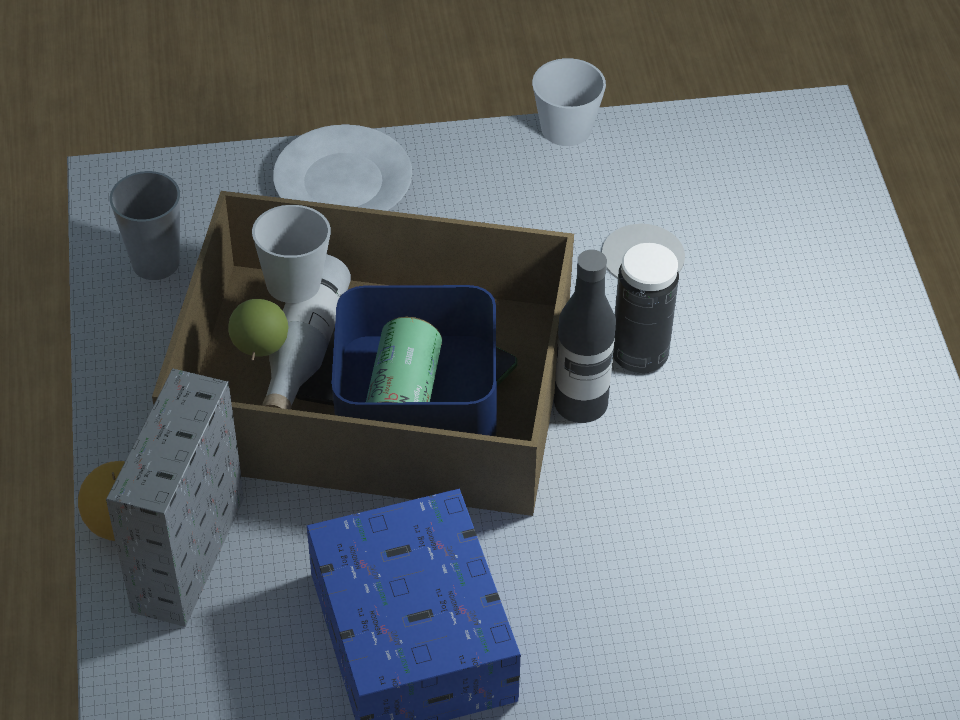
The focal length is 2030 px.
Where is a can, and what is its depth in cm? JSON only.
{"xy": [405, 361], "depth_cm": 214.5}
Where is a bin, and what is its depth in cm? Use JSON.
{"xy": [456, 360], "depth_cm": 223.3}
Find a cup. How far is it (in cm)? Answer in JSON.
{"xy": [292, 251], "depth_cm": 225.1}
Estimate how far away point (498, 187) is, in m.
2.453
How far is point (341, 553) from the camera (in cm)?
200.4
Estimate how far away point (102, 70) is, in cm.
388.3
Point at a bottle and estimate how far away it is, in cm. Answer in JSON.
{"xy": [306, 336], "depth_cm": 219.2}
